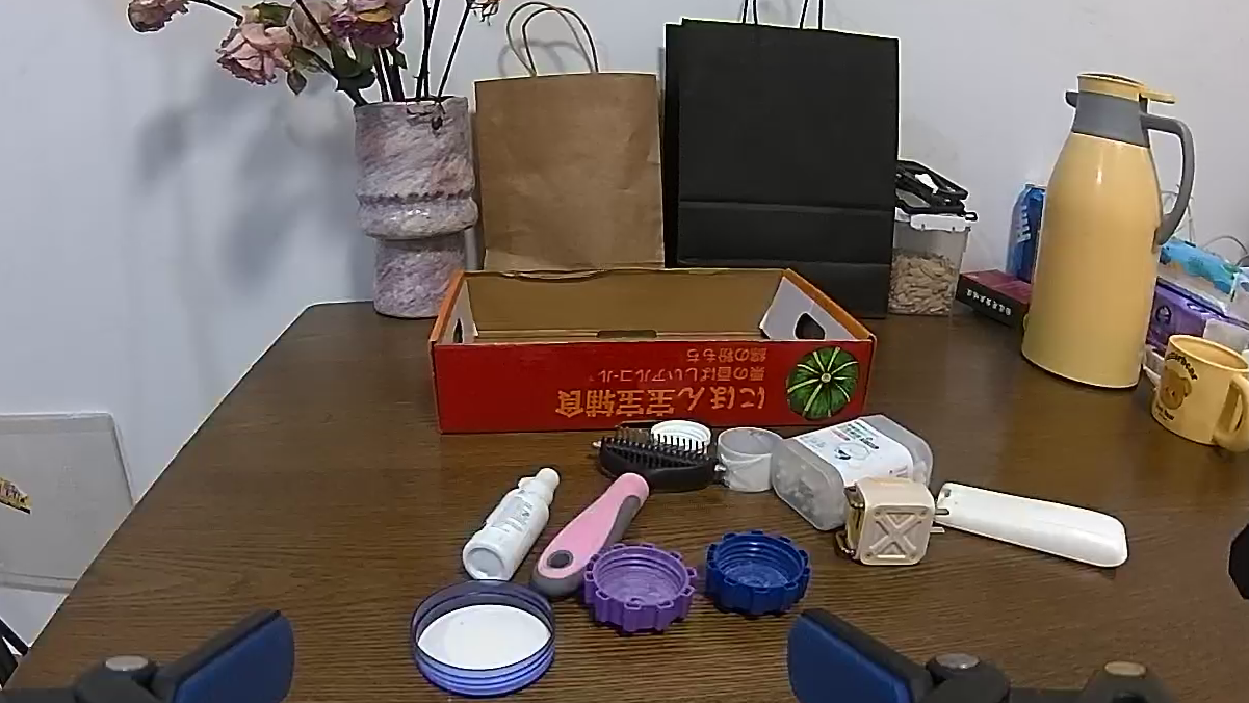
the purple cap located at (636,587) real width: 5.2 cm
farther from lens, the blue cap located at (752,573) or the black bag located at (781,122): the black bag
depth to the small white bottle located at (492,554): 38.6 cm
